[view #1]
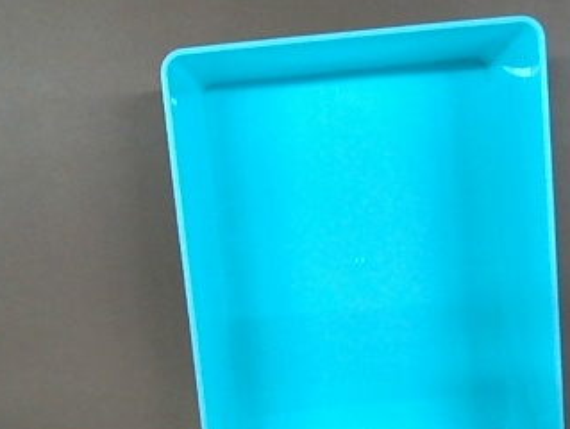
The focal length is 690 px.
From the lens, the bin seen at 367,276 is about 19.5 inches away.
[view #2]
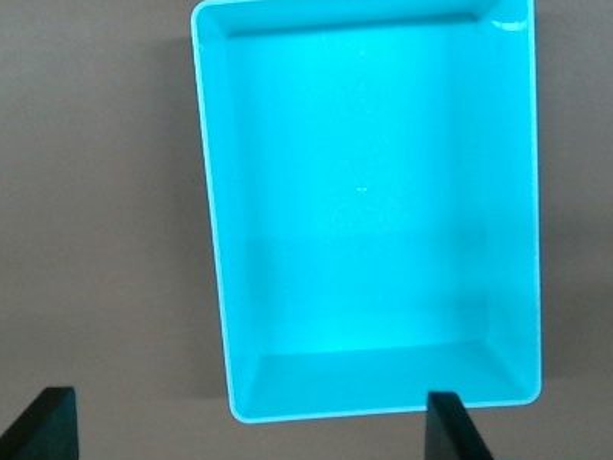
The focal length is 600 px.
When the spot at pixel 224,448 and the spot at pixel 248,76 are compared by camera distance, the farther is the spot at pixel 224,448.
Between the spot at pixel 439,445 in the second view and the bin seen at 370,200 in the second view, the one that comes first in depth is the spot at pixel 439,445 in the second view.
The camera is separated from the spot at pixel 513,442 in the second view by 21.0 inches.
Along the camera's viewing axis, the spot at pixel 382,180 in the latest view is 19.0 inches out.
